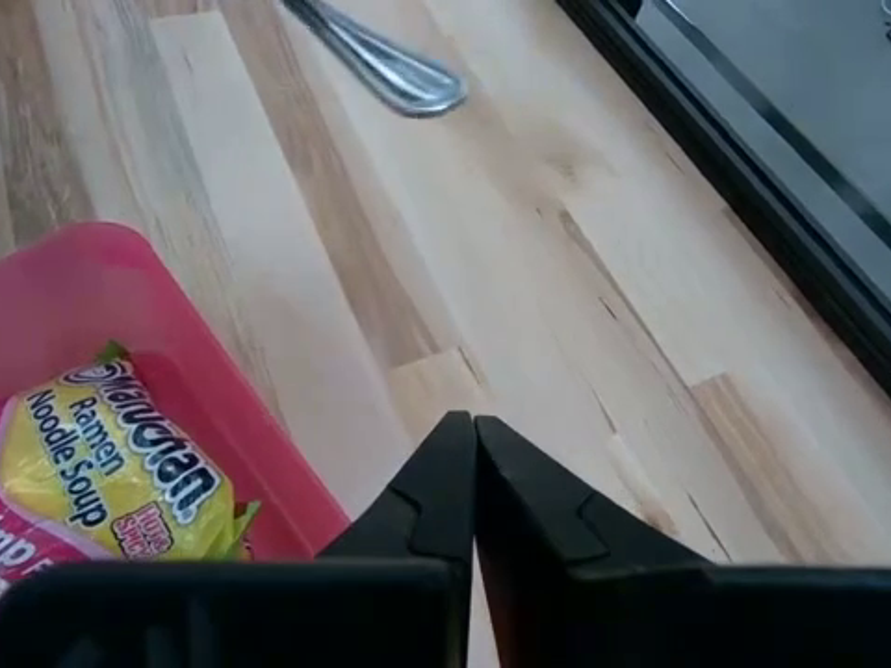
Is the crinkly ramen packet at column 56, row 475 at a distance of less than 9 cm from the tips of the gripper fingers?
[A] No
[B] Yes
A

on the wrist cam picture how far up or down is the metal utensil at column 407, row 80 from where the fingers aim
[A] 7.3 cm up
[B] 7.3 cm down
A

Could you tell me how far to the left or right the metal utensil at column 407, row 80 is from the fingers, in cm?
1.8 cm to the left

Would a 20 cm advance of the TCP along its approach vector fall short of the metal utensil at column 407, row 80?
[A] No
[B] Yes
B

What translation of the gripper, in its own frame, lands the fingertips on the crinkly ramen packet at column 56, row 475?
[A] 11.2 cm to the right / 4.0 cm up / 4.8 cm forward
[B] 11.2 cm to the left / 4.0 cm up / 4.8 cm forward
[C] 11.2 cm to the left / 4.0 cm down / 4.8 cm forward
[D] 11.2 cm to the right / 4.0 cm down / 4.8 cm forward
C

